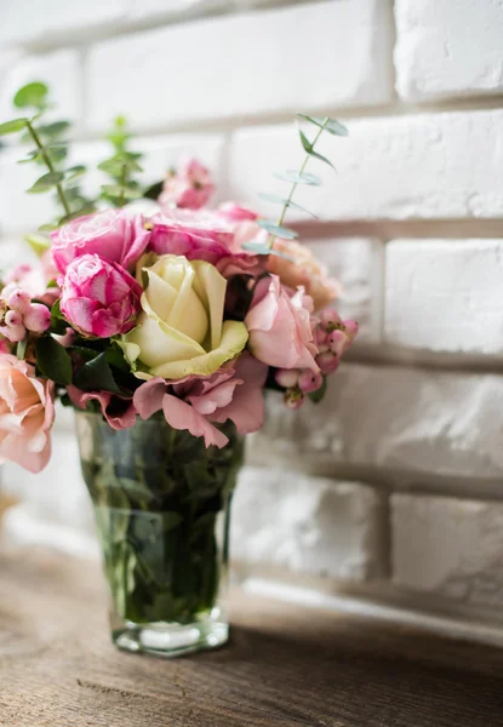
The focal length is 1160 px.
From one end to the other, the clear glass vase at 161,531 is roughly 5 inches.
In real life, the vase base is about 3 inches long.
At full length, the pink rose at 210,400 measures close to 3 inches.
